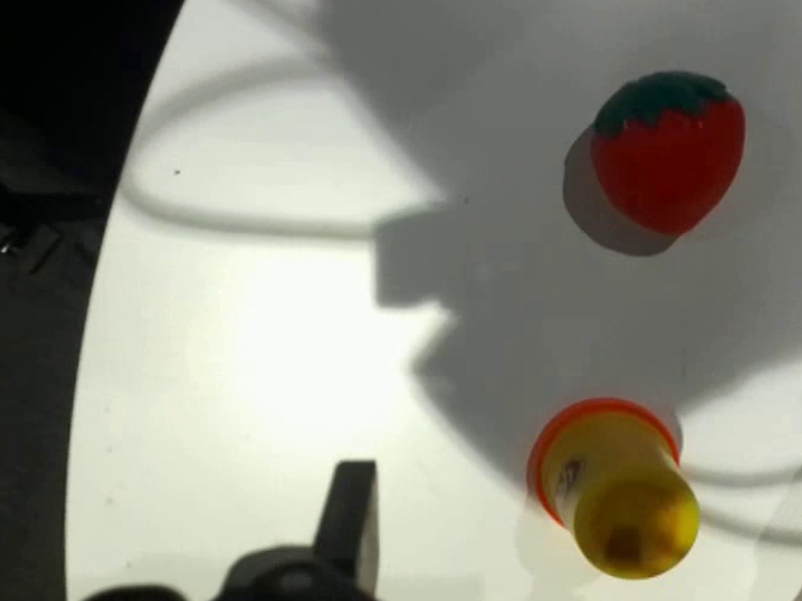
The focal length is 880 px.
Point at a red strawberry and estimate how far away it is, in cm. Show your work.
Pixel: (671, 160)
Edges: (617, 210), (718, 80)
Size in pixels = sqrt((718 - 617)^2 + (210 - 80)^2) = 165 px
Real size ≈ 4.7 cm
Distance = focal length * real size / size in pixels = 880 * 4.7 / 165 = 25.1 cm
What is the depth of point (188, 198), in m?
0.294
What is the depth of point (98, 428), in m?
0.311
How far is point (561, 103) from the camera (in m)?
0.289
